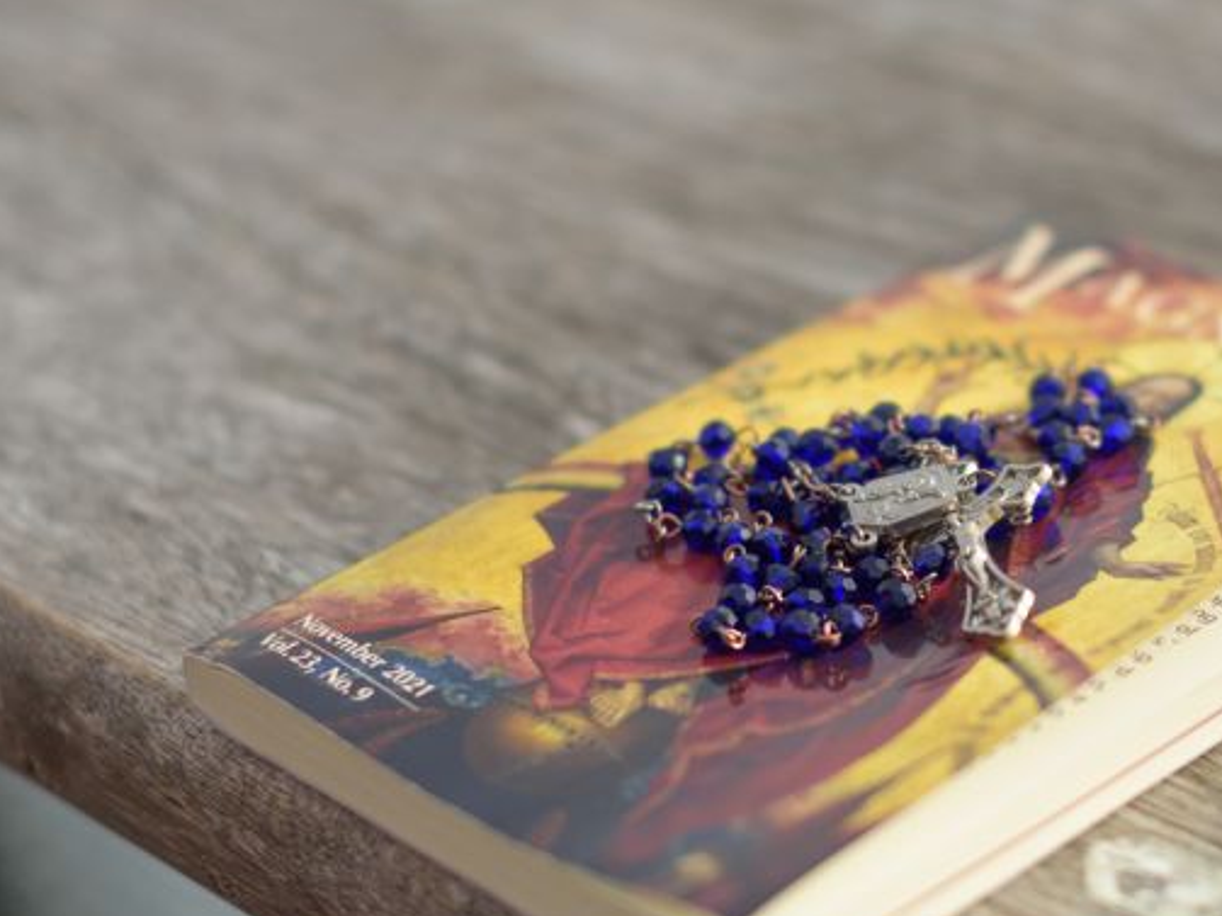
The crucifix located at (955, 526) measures 0.025 meters across.
